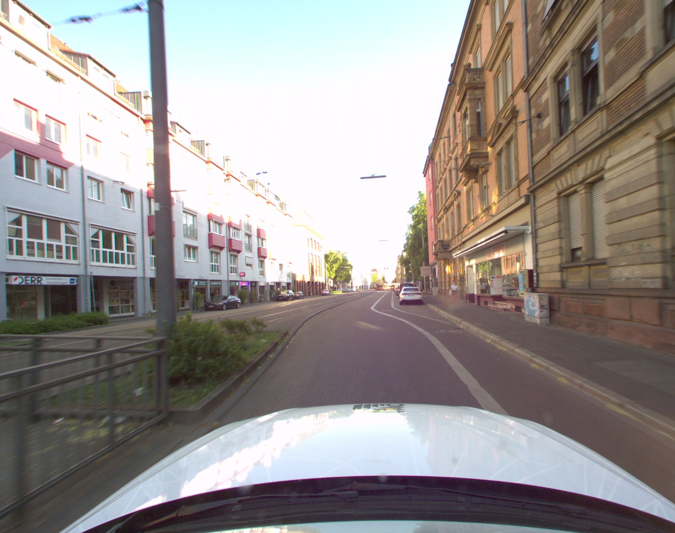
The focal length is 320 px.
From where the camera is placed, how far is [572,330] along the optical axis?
8.03 meters

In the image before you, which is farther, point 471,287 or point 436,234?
point 436,234

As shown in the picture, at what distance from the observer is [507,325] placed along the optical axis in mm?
9952

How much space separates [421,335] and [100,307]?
27085 mm

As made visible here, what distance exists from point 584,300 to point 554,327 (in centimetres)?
125

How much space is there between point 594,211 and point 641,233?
2212 millimetres

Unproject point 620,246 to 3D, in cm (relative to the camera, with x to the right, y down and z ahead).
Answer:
(651, -46, 655)

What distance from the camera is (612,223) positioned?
684cm

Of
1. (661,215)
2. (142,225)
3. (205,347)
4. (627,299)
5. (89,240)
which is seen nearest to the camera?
(205,347)

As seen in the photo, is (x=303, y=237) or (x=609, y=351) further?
(x=303, y=237)

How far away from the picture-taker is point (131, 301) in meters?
29.5

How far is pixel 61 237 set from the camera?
21120 mm

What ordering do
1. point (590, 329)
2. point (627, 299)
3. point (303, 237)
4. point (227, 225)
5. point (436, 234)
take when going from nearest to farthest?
point (627, 299) → point (590, 329) → point (436, 234) → point (227, 225) → point (303, 237)

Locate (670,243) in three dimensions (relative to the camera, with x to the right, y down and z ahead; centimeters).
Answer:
(649, -45, 544)

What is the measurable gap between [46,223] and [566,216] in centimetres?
2623

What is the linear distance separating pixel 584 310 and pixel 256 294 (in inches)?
1723

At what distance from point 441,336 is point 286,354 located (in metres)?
4.80

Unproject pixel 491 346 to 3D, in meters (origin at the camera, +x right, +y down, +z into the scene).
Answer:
(3.97, 2.02, 7.62)

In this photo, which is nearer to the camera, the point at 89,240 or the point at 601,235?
the point at 601,235

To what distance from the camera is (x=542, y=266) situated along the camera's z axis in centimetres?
1019

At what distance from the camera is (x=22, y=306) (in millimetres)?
22202

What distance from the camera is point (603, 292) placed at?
22.9ft

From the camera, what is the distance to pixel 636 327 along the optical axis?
593 centimetres
